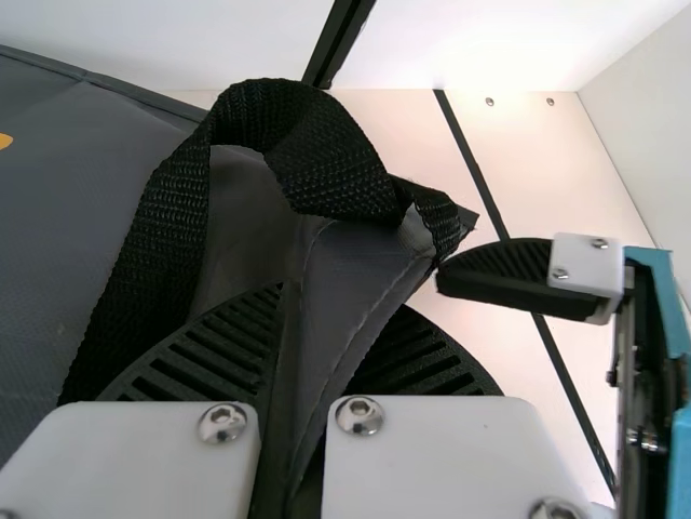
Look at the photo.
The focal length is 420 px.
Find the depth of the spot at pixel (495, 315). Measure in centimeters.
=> About 46.6 cm from the camera.
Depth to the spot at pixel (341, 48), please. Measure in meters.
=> Estimated at 0.425 m.
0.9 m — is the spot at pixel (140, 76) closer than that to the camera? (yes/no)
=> yes
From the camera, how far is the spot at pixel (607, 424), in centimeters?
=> It's roughly 47.5 cm from the lens.
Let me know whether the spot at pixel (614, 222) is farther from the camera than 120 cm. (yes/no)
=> no
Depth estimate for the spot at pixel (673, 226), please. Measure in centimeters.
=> Roughly 61.2 cm.
